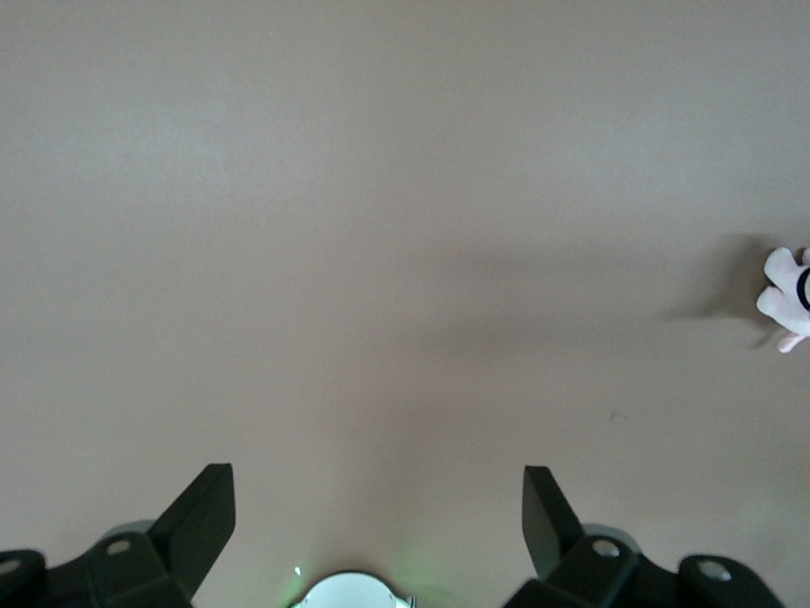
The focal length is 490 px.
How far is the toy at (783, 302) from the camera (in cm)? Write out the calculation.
Actual size ≈ 14.6 cm
Edges: (783, 248), (783, 352)
Size in the image = 352 - 248 = 104 px
Distance from the camera = focal length × actual size / size in the image = 490 × 14.6 / 104 = 68.8 cm
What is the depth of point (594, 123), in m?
0.619
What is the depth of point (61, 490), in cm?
65.8
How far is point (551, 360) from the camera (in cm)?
68.7
